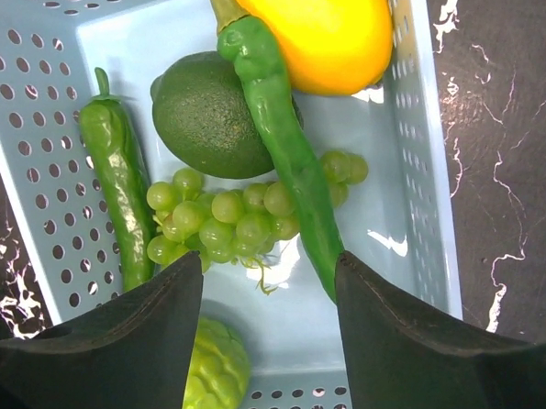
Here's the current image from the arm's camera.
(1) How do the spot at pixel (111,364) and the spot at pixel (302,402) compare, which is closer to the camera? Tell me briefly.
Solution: The spot at pixel (111,364), it seems.
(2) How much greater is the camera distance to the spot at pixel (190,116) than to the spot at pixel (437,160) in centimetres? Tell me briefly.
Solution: Around 4.0 cm deeper.
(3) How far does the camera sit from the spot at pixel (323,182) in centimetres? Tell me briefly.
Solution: Close to 19.9 cm.
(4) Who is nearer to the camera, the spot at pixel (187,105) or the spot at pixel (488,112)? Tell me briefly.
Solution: The spot at pixel (187,105), it seems.
